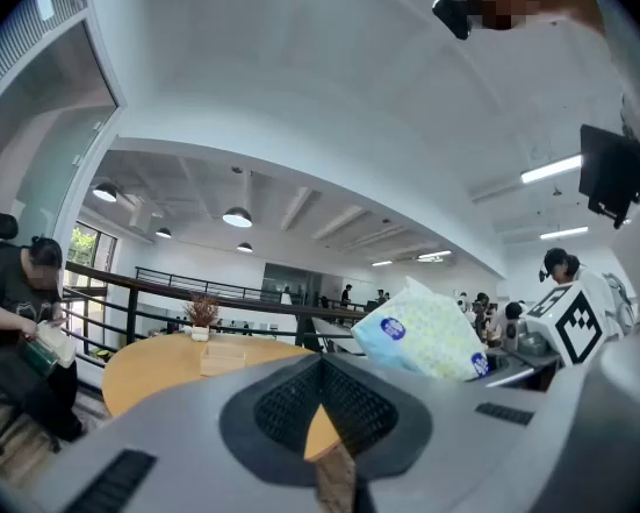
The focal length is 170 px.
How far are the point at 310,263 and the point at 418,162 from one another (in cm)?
451.9

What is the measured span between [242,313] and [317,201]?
4.013 meters

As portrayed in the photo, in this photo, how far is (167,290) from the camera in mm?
884

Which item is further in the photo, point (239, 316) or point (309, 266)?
point (309, 266)

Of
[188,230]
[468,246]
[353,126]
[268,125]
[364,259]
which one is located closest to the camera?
[268,125]

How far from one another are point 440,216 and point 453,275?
12.477 feet

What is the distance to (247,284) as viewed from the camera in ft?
17.242

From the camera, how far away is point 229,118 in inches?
46.88

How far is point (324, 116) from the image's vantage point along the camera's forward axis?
5.153 ft

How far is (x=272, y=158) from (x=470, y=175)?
3.275 metres

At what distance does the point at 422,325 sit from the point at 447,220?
107.06 inches

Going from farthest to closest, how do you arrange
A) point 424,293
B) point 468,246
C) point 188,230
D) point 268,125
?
point 188,230
point 468,246
point 268,125
point 424,293

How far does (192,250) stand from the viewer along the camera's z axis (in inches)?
186.70

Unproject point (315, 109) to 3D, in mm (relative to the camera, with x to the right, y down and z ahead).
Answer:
(-43, -1527, 1545)

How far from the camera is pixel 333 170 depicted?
1.469 meters

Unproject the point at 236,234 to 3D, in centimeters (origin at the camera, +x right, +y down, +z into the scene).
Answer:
(-265.5, -73.0, 525.5)

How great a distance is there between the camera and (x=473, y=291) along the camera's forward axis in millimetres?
4100

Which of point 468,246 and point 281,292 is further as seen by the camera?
point 281,292

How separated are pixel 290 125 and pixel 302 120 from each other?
15.4 cm

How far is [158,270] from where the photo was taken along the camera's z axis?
4.247 m

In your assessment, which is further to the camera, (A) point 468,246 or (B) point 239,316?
(B) point 239,316

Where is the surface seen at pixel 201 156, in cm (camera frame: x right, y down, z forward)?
(-95.1, -82.9, 116.7)

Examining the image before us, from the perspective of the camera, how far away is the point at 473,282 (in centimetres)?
418.4
